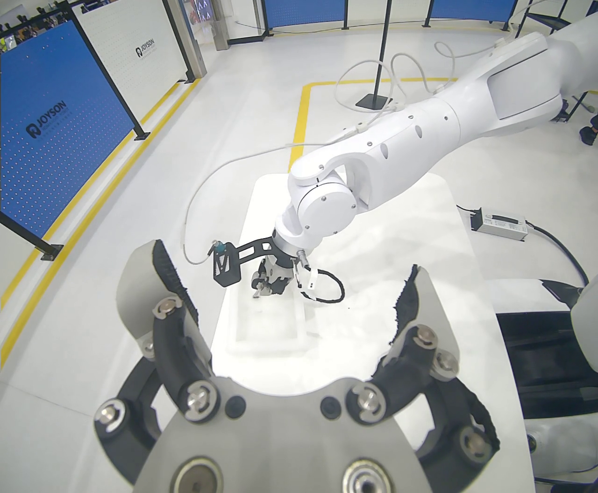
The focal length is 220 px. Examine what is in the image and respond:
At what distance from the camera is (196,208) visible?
1.625 metres

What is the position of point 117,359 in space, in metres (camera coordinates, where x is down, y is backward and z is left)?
(0.547, -1.082, 0.850)

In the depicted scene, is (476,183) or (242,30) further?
(242,30)

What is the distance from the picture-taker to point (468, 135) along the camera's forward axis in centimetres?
26.4

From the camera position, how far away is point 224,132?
219.5 centimetres

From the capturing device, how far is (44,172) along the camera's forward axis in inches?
58.09

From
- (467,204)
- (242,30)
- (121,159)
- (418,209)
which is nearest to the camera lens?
(418,209)

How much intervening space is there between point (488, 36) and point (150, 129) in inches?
204.06

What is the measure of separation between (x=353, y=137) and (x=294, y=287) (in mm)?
317

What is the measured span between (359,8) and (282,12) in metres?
1.331

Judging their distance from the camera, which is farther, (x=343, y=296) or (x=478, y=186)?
(x=478, y=186)

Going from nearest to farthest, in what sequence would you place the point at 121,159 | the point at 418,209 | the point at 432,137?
the point at 432,137 < the point at 418,209 < the point at 121,159

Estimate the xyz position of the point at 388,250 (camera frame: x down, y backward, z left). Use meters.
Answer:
(-0.001, -0.556, -0.256)

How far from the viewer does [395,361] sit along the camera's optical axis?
74 mm

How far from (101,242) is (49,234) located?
50.3 centimetres

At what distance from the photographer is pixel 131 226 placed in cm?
161.5

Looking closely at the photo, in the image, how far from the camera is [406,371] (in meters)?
0.069

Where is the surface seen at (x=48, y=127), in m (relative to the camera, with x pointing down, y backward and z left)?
(-0.897, -1.463, 1.725)

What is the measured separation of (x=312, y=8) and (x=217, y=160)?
12.968 feet

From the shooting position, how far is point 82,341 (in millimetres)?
1157

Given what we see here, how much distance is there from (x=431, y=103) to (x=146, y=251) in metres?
0.336

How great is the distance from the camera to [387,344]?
1.446 ft

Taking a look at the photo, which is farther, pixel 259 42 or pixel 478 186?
pixel 259 42
